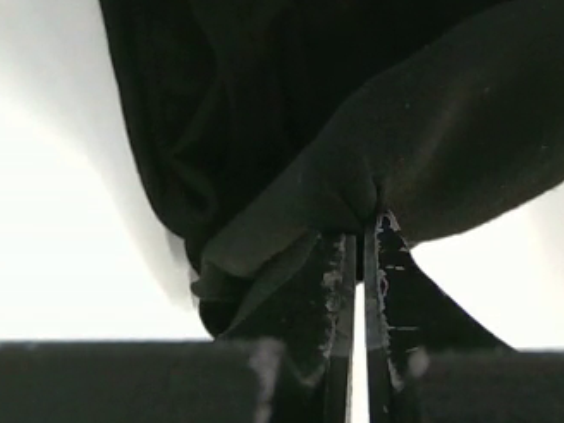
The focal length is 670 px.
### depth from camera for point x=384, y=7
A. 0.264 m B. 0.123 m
A.

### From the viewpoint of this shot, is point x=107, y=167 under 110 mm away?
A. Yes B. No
B.

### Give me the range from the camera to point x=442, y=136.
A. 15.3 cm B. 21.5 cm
A.

